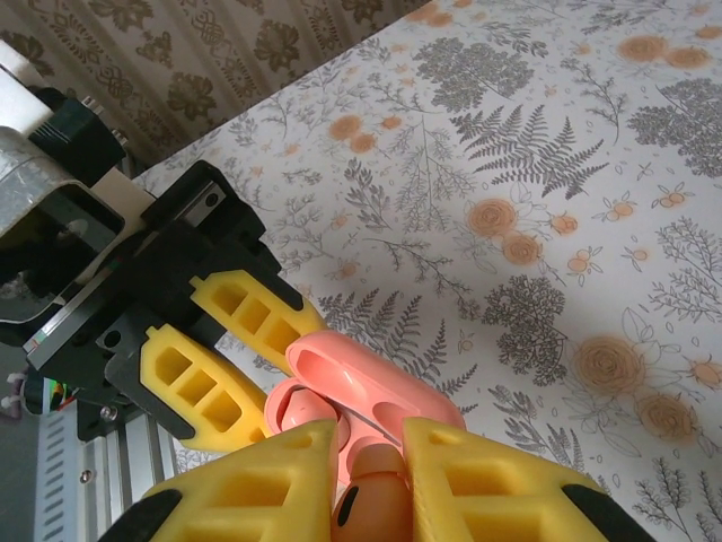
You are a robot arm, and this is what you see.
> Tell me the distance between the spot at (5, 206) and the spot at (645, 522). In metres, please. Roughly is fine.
approx. 0.31 metres
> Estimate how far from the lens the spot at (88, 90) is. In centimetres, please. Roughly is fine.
approx. 56 centimetres
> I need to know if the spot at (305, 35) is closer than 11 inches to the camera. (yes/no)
no
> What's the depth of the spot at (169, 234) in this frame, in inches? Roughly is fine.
approx. 6 inches
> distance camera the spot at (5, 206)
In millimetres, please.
approx. 98 millimetres
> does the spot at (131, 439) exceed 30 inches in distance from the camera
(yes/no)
no
